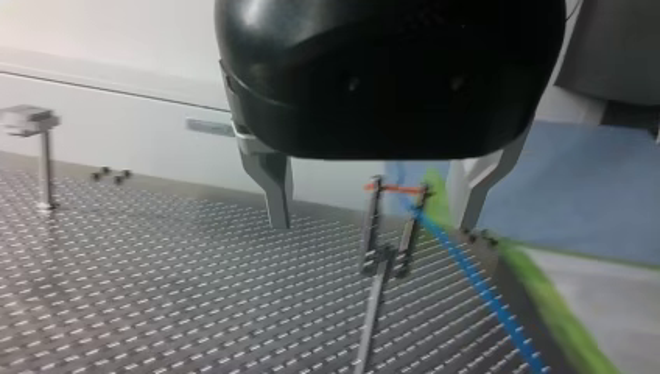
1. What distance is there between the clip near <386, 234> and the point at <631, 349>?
300 mm
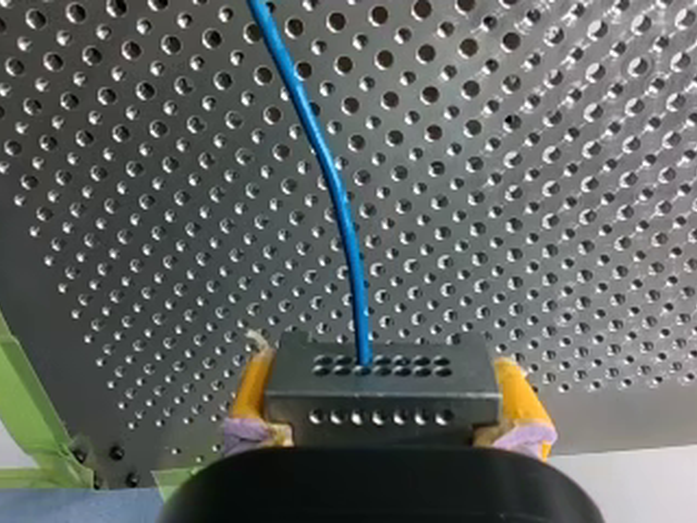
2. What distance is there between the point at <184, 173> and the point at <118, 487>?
281 mm
